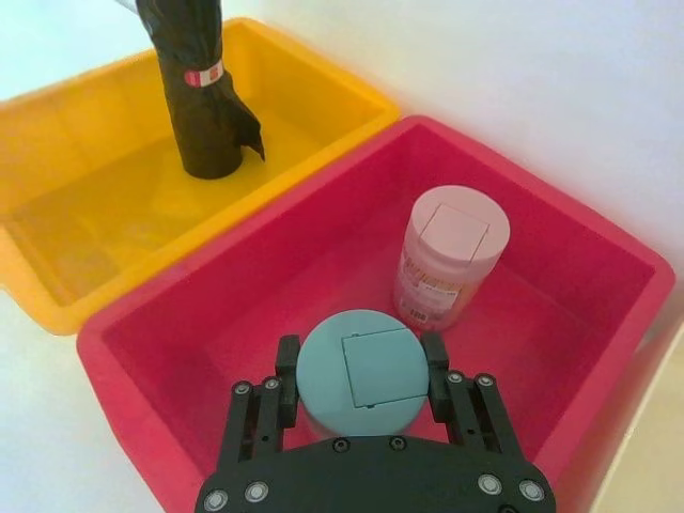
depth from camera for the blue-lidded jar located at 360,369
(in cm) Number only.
14.4
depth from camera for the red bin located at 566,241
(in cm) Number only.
24.5
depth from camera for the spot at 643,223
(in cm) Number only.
24.2
